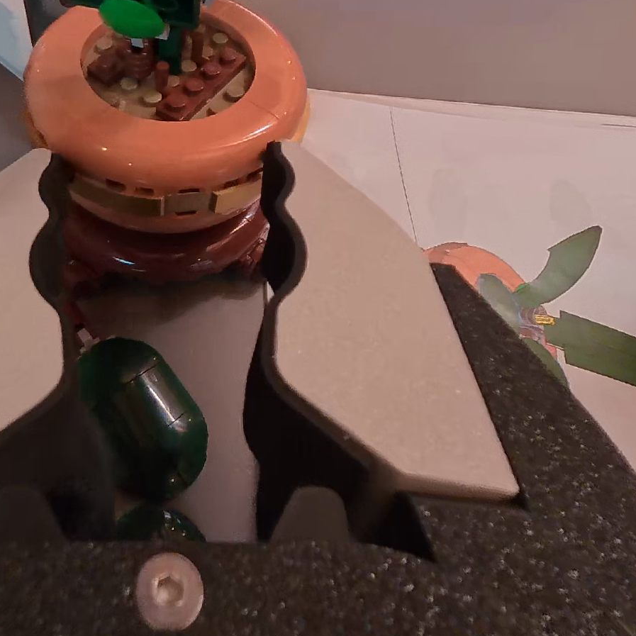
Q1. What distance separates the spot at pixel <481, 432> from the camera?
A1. Approx. 0.078 metres

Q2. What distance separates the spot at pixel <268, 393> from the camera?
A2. Approx. 0.076 metres

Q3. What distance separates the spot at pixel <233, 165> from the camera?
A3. Approx. 0.129 metres

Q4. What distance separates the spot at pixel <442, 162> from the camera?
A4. Approx. 0.251 metres

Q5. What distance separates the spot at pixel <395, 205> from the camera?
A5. Approx. 0.234 metres

